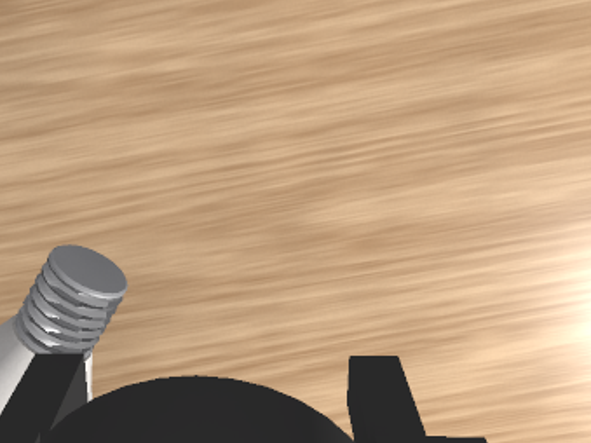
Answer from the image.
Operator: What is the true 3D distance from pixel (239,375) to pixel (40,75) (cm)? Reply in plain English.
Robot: roughly 12.2cm
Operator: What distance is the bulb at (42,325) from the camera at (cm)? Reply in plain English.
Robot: It's about 19.5cm away.
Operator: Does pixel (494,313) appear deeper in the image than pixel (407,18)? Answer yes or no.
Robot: Yes.
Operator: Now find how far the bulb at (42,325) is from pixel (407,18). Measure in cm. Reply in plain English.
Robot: My estimate is 14.0cm.
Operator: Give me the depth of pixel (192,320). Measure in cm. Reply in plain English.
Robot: Roughly 23.7cm.
